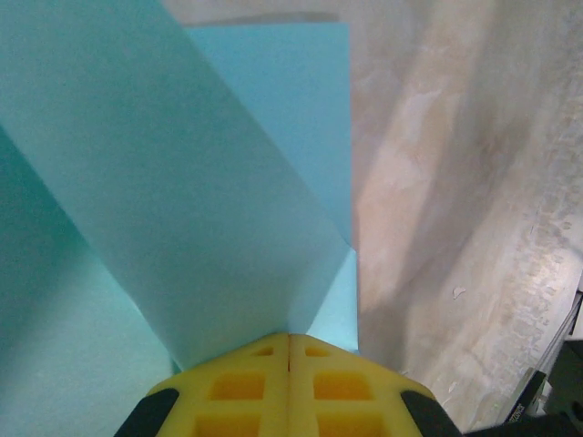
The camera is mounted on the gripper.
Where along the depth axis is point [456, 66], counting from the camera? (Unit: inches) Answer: 4.7 in.
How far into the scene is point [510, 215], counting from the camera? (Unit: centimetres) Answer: 20.2 cm.
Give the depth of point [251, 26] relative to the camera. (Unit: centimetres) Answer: 6.5 cm.
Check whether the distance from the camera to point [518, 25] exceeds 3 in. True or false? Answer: True.
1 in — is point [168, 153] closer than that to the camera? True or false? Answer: False.
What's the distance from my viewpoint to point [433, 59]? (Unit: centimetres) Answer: 10.9 cm.
